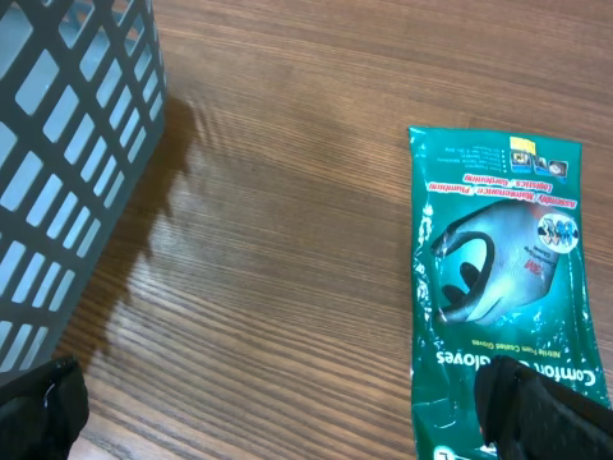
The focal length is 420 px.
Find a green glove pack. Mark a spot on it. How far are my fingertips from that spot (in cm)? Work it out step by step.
Where the fingertips would meet: pixel (282, 378), depth ≈ 9.5 cm
Green glove pack: pixel (497, 262), depth ≈ 30.3 cm
Ahead = object depth - fingertip depth = 30.3 - 9.5 = 20.8 cm
Right of the fingertips ≈ 15.6 cm
Down from the fingertips ≈ -1.1 cm
Straight-line distance = sqrt(ahead^2 + right^2 + down^2) = sqrt(20.8^2 + 15.6^2 + (-1.1)^2) = 26.0 cm
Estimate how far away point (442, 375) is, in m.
0.279
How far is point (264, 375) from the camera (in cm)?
29.2
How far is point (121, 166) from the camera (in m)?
0.282
